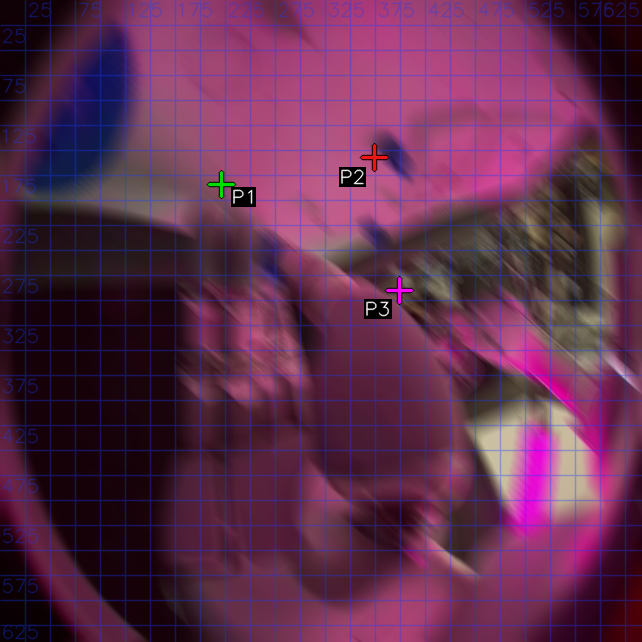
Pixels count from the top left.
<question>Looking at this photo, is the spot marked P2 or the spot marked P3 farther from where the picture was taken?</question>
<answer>the spot marked P3</answer>
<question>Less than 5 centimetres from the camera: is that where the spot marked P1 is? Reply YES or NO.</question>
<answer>NO</answer>
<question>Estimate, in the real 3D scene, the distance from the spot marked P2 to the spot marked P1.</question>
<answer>~10.0 centimetres</answer>
